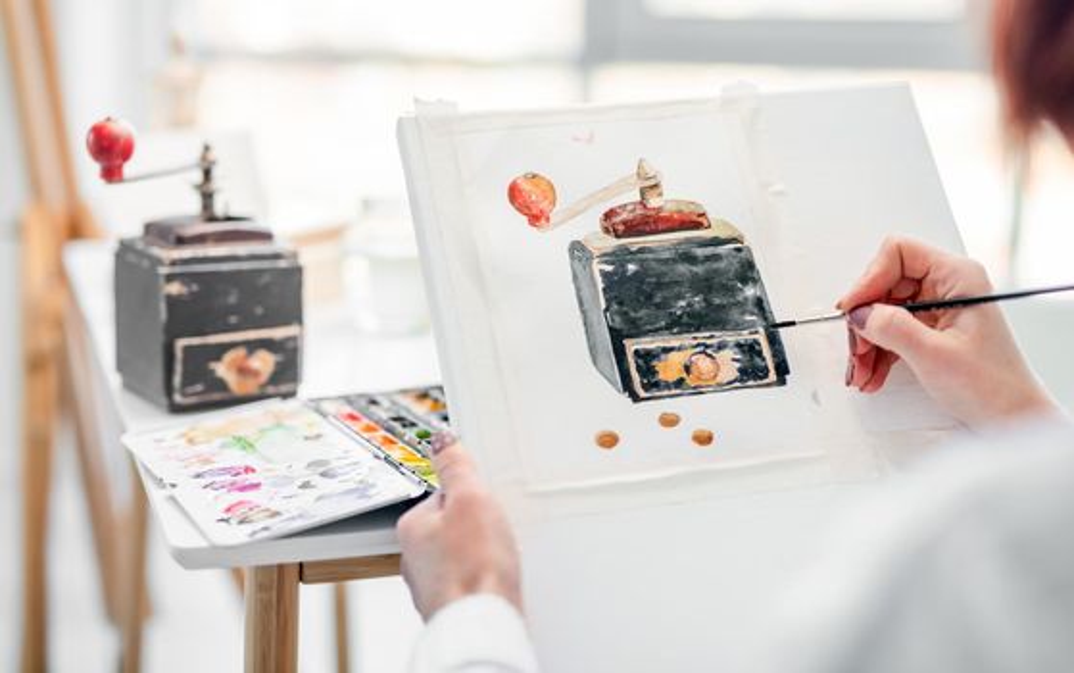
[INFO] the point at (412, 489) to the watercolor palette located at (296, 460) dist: 12 centimetres.
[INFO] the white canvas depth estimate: 163 centimetres.
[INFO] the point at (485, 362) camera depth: 152 centimetres.
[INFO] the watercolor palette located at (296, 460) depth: 161 centimetres.
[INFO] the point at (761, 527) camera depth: 150 centimetres.
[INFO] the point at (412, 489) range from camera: 153 centimetres.
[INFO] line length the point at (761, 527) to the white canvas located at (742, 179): 28 centimetres.
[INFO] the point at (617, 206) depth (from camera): 161 centimetres.
